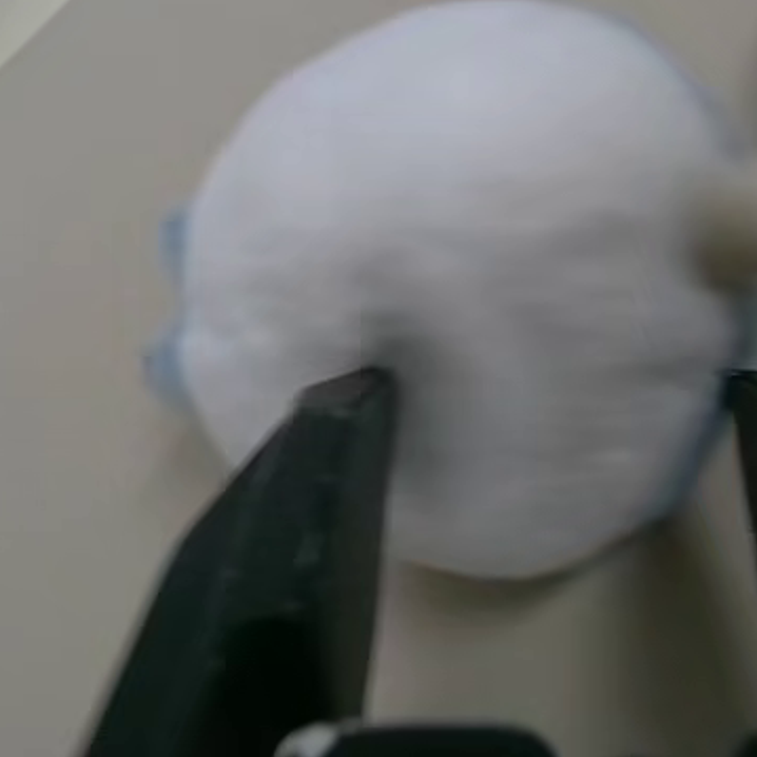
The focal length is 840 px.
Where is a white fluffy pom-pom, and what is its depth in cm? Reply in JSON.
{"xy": [475, 270], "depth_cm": 9.8}
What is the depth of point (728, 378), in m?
0.111
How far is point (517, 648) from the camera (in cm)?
11.7
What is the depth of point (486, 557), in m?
0.120
